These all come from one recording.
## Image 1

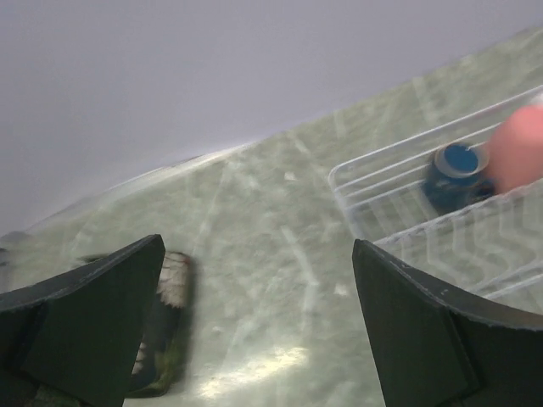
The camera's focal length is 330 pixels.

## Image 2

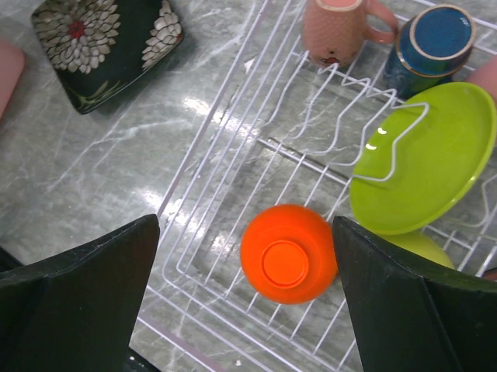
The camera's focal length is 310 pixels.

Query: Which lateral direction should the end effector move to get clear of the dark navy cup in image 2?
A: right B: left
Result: B
